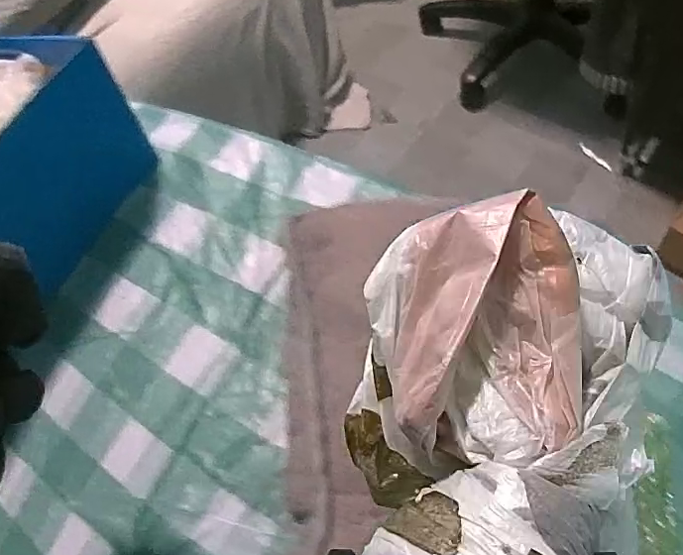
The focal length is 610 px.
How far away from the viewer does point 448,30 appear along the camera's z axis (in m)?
1.56

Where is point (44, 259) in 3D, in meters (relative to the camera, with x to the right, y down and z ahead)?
(-0.182, -0.020, 0.344)

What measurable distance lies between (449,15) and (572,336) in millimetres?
1577

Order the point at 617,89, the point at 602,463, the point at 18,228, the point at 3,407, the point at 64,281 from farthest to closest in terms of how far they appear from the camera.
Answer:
1. the point at 617,89
2. the point at 64,281
3. the point at 18,228
4. the point at 3,407
5. the point at 602,463

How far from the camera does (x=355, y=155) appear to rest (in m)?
1.35

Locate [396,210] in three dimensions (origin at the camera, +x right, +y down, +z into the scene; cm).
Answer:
(2.7, -3.4, 30.8)

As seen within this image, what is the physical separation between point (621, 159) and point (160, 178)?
3.467 ft

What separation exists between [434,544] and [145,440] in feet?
0.76

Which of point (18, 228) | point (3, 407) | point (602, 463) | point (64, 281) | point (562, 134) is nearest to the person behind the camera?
point (602, 463)

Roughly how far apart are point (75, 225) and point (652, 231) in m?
1.07

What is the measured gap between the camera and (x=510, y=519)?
93 millimetres

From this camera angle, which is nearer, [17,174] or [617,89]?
[17,174]

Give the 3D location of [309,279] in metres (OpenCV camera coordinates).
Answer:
(-0.015, 0.001, 0.288)

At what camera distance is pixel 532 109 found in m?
1.34

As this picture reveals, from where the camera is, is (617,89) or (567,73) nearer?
(617,89)

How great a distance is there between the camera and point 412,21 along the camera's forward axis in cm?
161.7

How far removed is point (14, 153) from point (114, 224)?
9.6 cm

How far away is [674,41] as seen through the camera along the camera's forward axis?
0.85m

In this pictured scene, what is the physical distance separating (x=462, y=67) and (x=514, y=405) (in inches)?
58.53

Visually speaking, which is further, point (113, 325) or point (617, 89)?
point (617, 89)

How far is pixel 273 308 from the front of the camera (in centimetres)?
31.7

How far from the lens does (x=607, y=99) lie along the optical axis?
1.28m

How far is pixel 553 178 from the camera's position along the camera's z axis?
1215 mm
